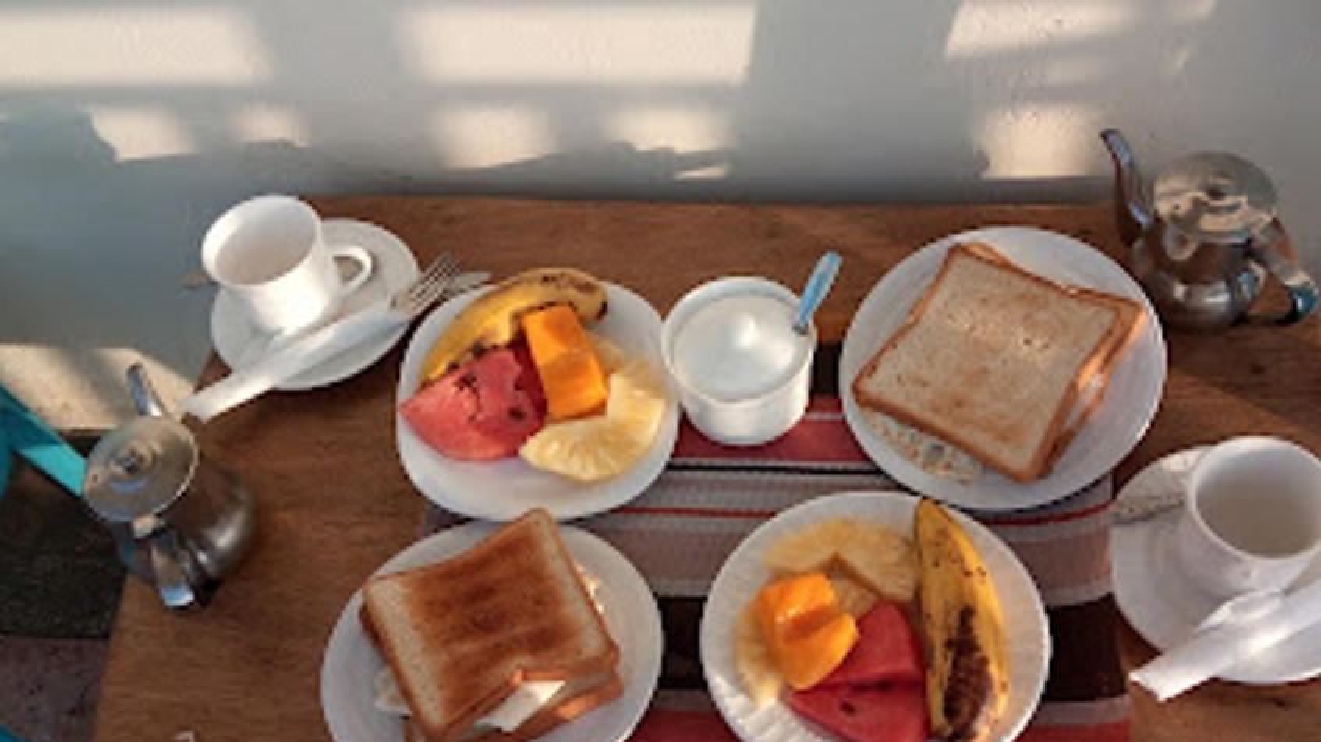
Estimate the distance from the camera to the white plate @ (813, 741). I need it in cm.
About 105.0cm
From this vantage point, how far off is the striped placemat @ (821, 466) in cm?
About 117.7cm
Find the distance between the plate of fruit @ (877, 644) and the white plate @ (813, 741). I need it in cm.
About 6.4cm
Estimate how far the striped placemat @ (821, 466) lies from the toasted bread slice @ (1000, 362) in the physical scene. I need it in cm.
About 12.9cm
